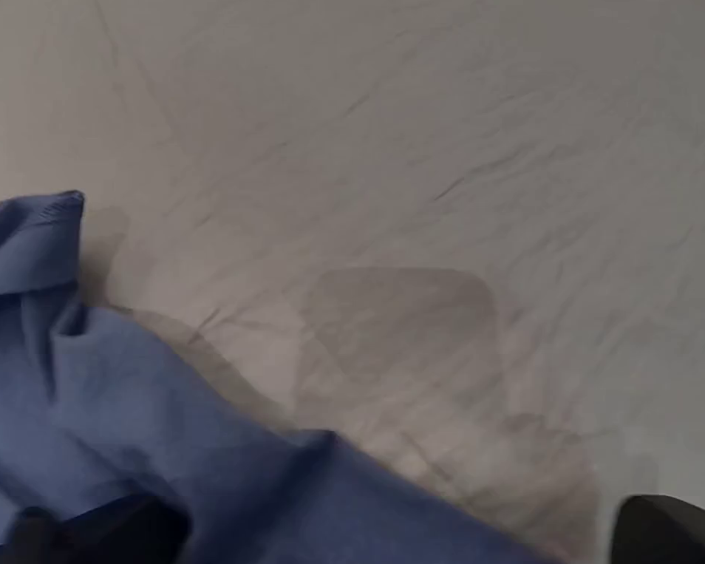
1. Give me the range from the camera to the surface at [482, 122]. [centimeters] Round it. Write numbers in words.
Thirteen centimetres.
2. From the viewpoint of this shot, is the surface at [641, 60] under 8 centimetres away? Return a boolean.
False
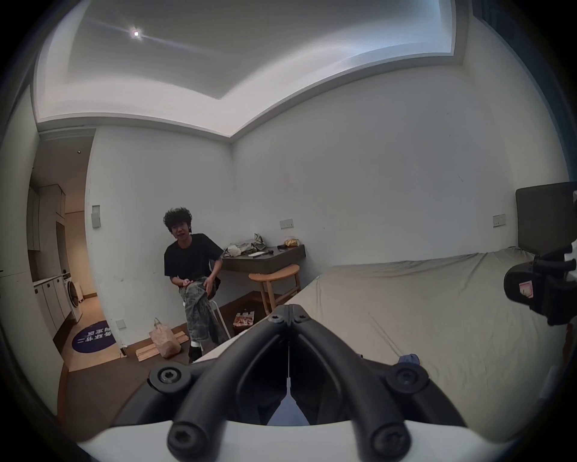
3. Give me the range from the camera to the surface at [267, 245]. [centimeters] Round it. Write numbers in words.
Two hundred thirteen centimetres.
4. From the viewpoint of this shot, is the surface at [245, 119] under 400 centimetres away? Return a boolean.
True
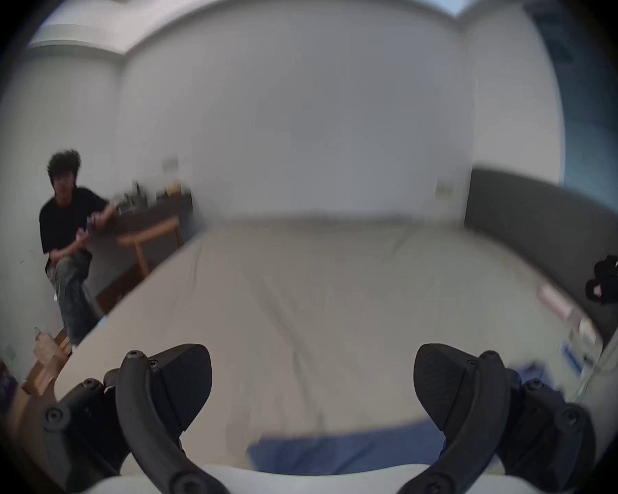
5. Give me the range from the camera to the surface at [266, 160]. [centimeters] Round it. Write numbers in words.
One hundred twenty-six centimetres.
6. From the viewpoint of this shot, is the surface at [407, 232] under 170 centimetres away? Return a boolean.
True
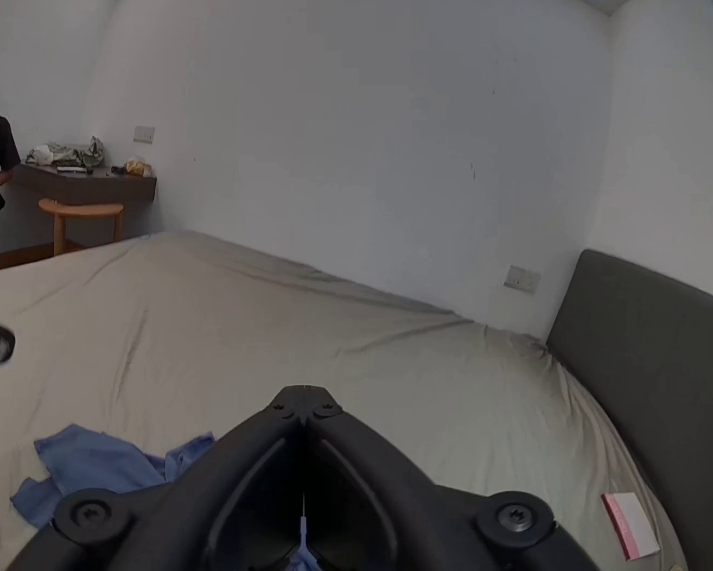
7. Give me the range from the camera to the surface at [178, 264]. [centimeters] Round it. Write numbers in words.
One hundred three centimetres.
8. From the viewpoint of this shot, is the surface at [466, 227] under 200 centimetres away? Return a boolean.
True
